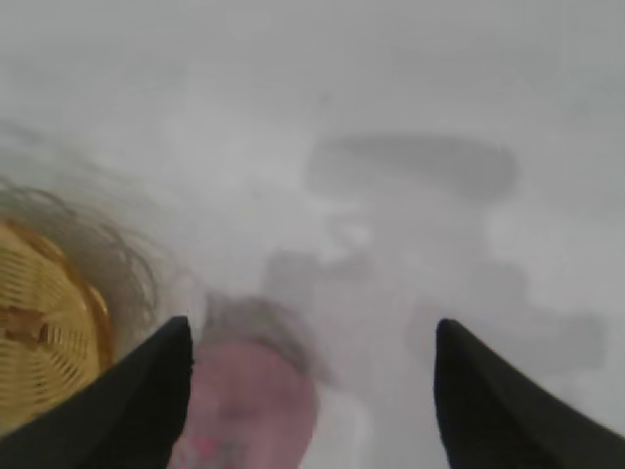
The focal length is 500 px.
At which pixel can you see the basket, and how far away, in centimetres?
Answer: <44, 322>, 22.4 cm
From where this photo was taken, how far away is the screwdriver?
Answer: I can't answer that: there isn't a screwdriver in the photo.
